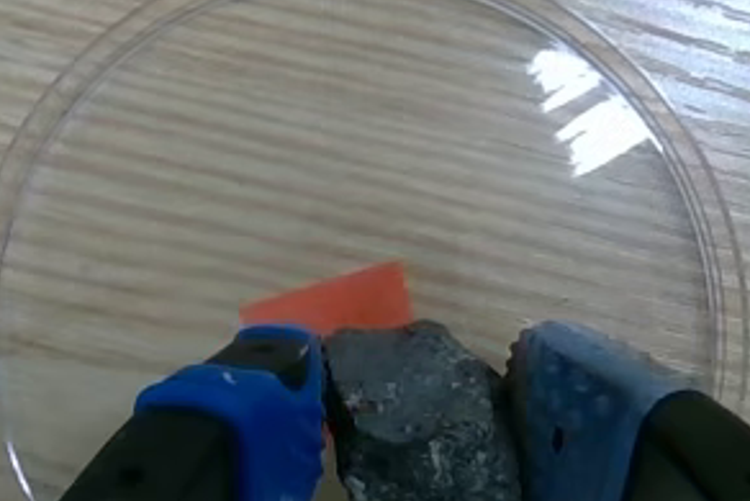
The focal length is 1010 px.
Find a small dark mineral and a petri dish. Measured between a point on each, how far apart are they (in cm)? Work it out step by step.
Small dark mineral: pixel (414, 404), depth: about 13.6 cm
Petri dish: pixel (306, 116), depth: about 13.2 cm
Offset in the image plane: about 4.0 cm
Depth offset = 13.6 - 13.2 = 0.4 cm
Straight-line distance = sqrt(offset in the image plane^2 + depth offset^2) = sqrt(4.0^2 + 0.4^2) = 4.0 cm
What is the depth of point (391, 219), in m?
0.13
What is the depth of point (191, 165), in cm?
13.3
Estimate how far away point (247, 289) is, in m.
0.13
